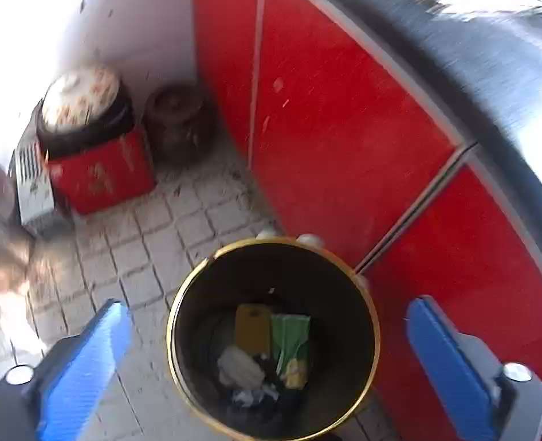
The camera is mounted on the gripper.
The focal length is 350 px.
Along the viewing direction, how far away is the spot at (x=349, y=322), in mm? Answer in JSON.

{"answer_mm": 468}

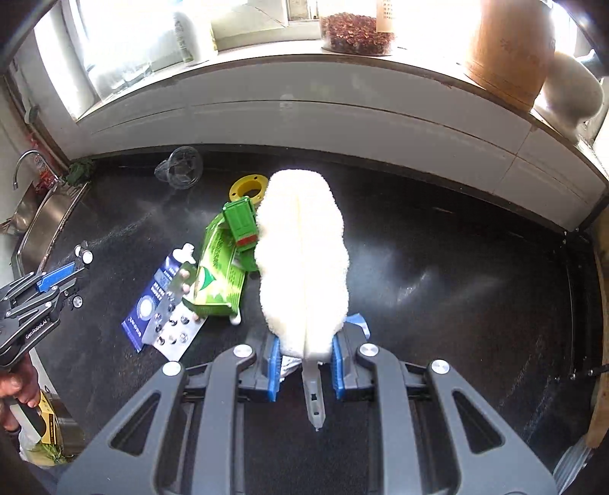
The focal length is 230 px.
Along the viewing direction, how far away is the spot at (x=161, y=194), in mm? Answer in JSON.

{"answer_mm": 344}

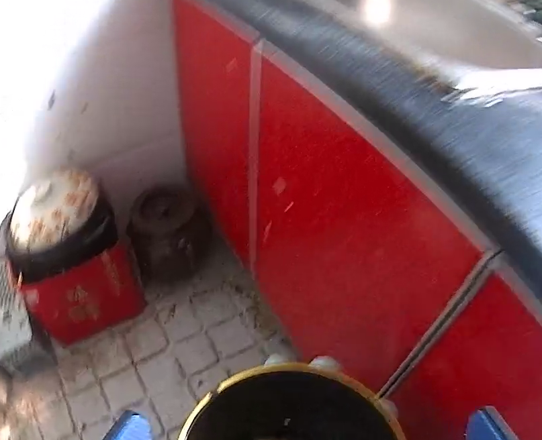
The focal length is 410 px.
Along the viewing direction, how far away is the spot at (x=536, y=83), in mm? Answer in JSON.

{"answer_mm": 343}

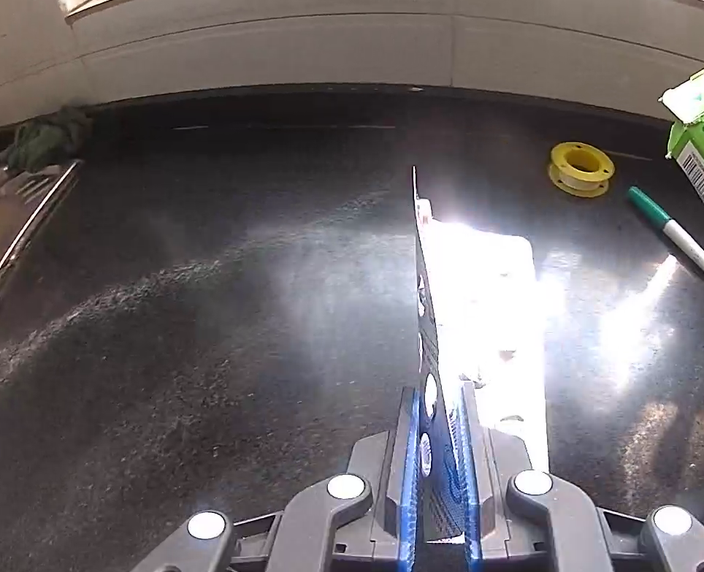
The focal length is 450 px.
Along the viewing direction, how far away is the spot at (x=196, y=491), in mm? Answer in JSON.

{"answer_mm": 233}

